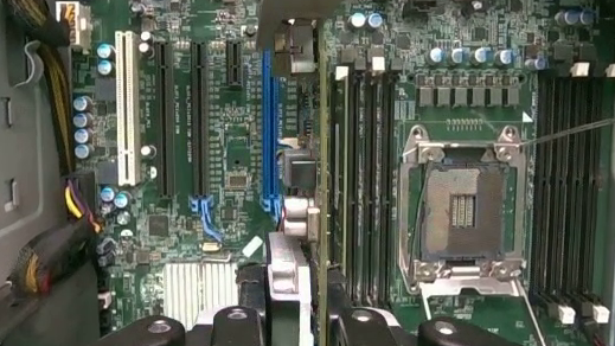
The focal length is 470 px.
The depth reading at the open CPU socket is 279 mm.
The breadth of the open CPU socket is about 77 mm.
